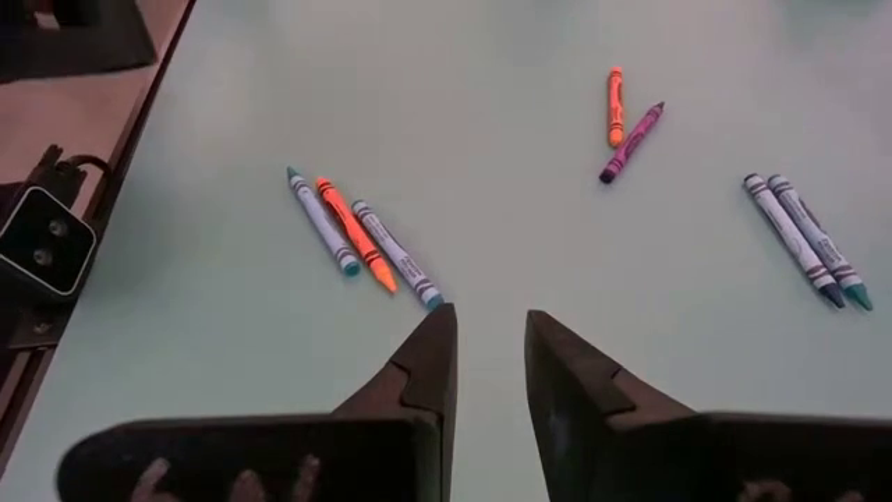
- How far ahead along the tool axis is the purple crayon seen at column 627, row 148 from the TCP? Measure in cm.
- The purple crayon seen at column 627, row 148: 19.5 cm.
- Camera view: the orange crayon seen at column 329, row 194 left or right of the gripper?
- The answer is left.
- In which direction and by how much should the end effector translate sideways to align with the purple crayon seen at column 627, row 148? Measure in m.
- Maybe 0.100 m right.
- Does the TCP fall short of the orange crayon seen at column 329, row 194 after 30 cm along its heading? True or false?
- False.
